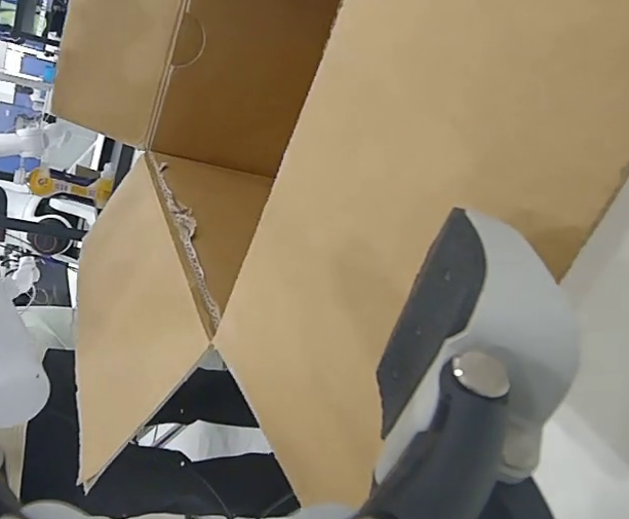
Prompt: how far away is the surface at (177, 75) from the camera in this shot
[centimetres] A rough figure will do. Tell me briefly.
Response: About 46 centimeters from the camera.

Prompt: Which is closest to the camera between the surface at (492, 365) and the surface at (109, 23)? Tell me briefly.
Response: The surface at (492, 365), I think.

Prompt: How far is it from the surface at (374, 107) over to the surface at (109, 23)? [centimetres] A rough figure will do. Tell me briefly.
Response: Estimated: 39 centimeters.

